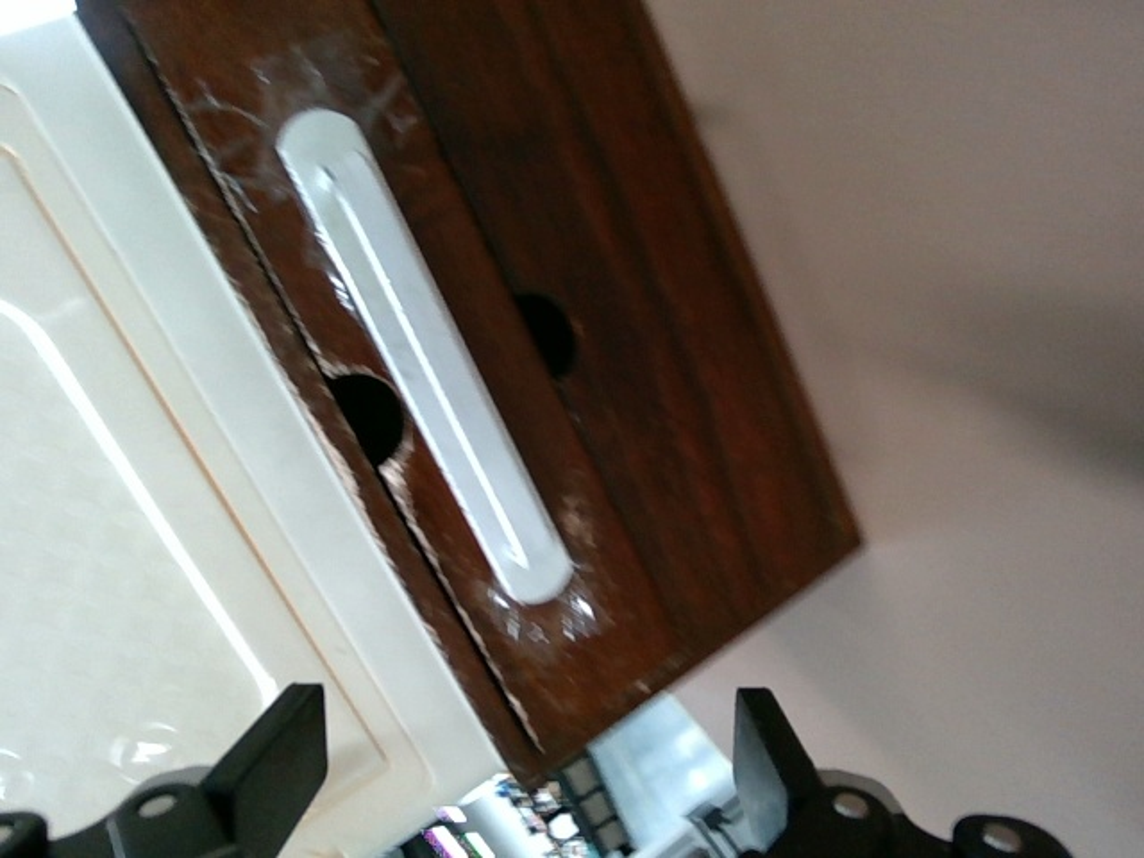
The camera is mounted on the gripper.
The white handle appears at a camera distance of 25.1 centimeters.
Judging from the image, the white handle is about 21.3 centimeters long.
